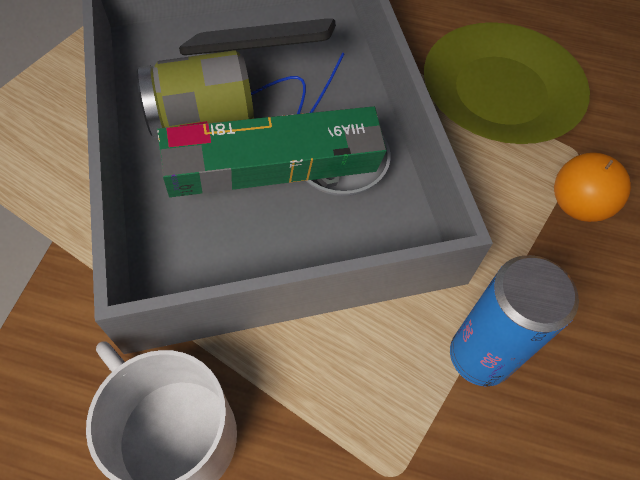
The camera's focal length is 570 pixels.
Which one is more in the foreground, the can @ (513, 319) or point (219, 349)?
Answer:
the can @ (513, 319)
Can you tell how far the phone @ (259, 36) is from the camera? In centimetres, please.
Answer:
54.7 cm
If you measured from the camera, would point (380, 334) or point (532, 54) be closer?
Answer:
point (380, 334)
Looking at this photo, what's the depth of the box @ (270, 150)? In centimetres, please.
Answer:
48.1 cm
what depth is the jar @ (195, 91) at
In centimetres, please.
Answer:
51.4 cm
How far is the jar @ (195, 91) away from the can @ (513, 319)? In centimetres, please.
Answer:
33.8 cm
